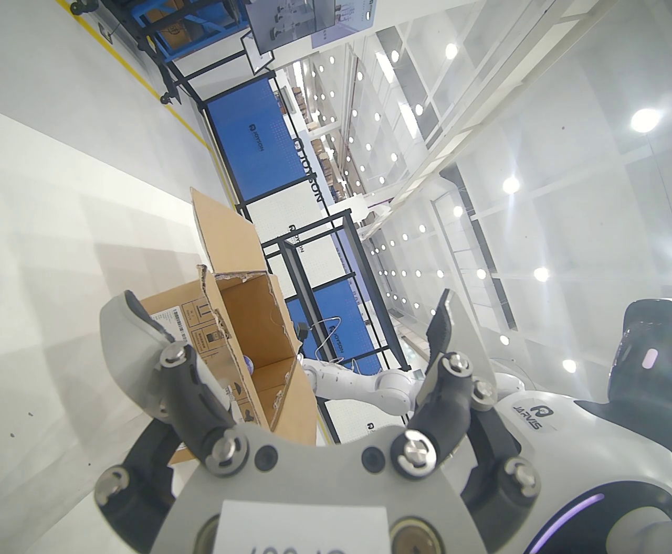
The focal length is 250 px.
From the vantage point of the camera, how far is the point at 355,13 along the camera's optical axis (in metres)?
2.747

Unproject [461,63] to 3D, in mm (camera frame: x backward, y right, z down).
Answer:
(-3529, 2107, -3267)

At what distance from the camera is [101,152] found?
1291 millimetres

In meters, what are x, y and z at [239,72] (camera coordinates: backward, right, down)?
(-3.108, -1.058, -2.698)

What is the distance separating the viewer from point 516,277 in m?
4.468

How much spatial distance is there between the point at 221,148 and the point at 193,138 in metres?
0.686

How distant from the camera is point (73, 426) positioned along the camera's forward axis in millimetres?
240

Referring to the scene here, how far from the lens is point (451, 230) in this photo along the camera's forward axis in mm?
5343

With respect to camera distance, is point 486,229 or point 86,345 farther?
point 486,229

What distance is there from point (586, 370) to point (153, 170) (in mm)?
6359

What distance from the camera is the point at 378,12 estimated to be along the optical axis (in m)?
2.813

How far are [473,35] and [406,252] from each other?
166.35 inches

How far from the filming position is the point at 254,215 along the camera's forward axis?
342.7 centimetres

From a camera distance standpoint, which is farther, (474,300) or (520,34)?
(474,300)

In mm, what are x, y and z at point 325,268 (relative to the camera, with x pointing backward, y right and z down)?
(-3379, 54, -170)

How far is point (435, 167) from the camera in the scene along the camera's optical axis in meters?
4.969

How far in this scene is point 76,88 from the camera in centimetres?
122.0

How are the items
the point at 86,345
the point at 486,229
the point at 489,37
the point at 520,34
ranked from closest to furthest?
1. the point at 86,345
2. the point at 520,34
3. the point at 489,37
4. the point at 486,229

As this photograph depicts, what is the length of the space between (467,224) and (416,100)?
2526 mm

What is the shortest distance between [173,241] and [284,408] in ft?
1.416

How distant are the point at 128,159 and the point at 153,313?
1.742 metres

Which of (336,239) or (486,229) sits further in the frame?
(486,229)

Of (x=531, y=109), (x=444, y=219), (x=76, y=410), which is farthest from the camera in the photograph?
(x=444, y=219)
